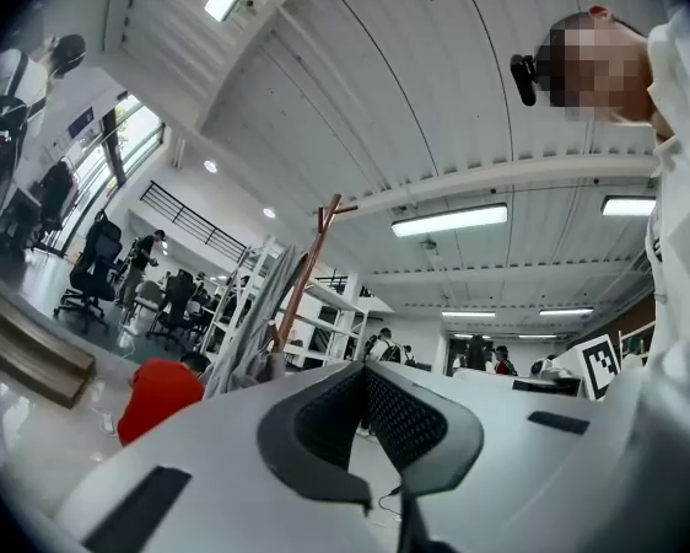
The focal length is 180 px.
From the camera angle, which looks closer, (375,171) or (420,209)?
(375,171)

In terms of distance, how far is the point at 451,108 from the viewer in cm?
96.7

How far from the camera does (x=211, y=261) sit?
16.561 ft

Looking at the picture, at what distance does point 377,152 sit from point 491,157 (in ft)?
3.510

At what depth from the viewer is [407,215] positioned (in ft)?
7.175

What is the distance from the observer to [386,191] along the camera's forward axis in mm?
1935

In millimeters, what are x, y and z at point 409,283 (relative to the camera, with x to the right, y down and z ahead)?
(1315, 146, 3650)

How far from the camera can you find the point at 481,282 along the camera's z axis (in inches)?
115.32

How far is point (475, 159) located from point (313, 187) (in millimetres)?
1860

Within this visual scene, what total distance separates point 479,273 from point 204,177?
6.487 meters

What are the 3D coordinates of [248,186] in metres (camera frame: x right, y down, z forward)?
(-1.268, -1.153, 2.134)

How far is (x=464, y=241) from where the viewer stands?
223.9 cm

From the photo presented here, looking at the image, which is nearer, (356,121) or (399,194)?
(356,121)

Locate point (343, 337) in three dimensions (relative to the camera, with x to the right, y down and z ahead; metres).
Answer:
(-0.039, 1.038, 3.095)

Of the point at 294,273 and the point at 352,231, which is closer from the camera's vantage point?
the point at 294,273

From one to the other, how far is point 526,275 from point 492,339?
3.154 meters

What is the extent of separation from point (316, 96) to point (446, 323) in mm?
5421

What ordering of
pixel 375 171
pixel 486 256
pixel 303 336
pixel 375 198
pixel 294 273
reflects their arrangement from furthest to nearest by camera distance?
pixel 303 336, pixel 486 256, pixel 375 198, pixel 375 171, pixel 294 273

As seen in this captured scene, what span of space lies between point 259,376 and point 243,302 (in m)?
1.305

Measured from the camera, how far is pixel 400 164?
1.588m

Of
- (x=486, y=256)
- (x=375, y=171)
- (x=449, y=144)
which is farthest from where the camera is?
(x=486, y=256)

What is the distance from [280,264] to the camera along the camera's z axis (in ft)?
1.971

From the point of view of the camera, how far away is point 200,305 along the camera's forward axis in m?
3.209
